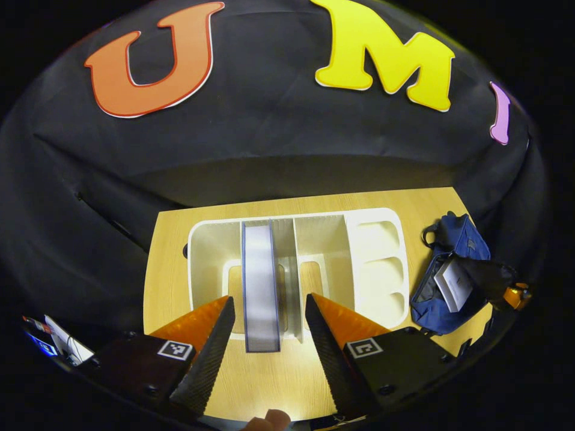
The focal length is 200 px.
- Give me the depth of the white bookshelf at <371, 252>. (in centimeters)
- That's 25.7cm.
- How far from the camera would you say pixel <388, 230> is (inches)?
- I'd estimate 10.7in.
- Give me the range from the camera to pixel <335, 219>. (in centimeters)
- Close to 27.9cm.
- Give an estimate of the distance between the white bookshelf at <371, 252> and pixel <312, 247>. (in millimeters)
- Roughly 137mm in a straight line.
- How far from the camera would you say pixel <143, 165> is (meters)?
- Looks like 0.330m.
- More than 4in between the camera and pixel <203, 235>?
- yes
